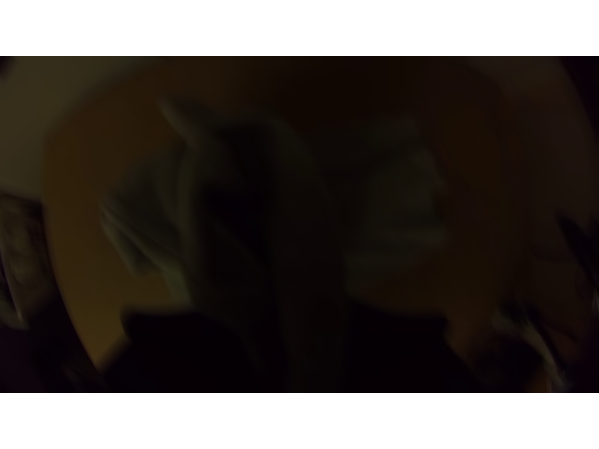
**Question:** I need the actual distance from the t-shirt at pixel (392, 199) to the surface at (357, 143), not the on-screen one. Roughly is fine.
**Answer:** about 4 inches

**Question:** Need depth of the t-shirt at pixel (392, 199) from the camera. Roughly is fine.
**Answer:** about 8 inches

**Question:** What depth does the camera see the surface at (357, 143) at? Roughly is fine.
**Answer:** about 10 inches

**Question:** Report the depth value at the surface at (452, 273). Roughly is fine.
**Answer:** about 11 inches

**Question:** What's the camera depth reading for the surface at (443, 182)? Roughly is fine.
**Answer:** about 11 inches

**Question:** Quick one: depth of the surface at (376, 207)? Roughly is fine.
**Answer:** about 8 inches

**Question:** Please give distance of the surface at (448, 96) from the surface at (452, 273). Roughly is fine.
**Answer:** about 14 inches

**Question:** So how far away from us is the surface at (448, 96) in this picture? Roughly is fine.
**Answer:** about 12 inches

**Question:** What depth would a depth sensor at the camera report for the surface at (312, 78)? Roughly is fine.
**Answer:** about 10 inches

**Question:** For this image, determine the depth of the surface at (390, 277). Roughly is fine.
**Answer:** about 11 inches

